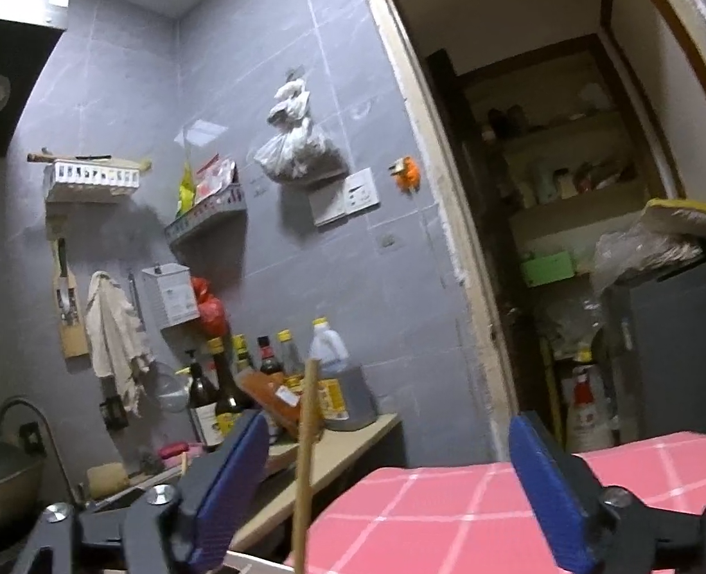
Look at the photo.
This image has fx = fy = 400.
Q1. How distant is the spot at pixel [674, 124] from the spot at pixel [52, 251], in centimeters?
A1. about 213.0cm

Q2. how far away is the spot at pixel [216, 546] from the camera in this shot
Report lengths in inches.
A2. about 2.8in

